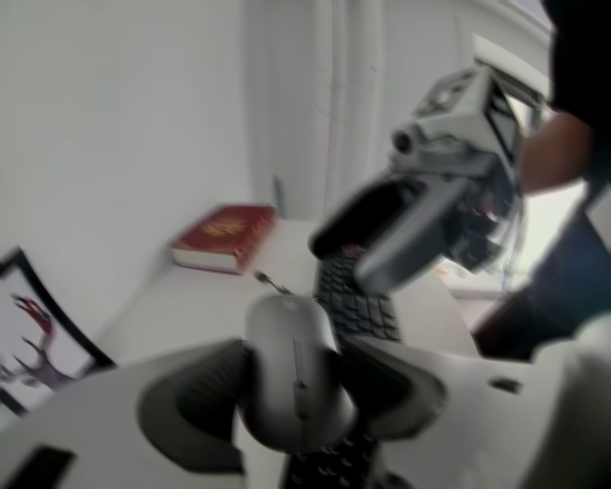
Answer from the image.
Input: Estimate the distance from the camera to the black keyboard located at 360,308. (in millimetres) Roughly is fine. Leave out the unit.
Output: 253
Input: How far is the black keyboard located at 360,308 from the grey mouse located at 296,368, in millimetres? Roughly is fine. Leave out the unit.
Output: 179
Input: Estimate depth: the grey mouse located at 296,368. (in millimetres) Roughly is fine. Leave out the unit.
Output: 96
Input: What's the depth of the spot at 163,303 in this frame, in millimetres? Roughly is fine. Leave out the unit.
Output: 256
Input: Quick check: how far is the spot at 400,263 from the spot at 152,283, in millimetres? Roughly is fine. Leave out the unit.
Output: 421
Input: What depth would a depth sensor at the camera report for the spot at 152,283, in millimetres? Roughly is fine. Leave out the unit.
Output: 293
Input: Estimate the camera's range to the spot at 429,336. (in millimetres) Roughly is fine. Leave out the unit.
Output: 227
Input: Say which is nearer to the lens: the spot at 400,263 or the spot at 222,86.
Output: spot at 400,263
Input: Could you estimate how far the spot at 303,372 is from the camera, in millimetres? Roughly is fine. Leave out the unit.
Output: 95
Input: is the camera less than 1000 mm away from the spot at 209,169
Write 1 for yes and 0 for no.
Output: 1
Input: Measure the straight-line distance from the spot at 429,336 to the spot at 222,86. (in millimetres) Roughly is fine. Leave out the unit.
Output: 799
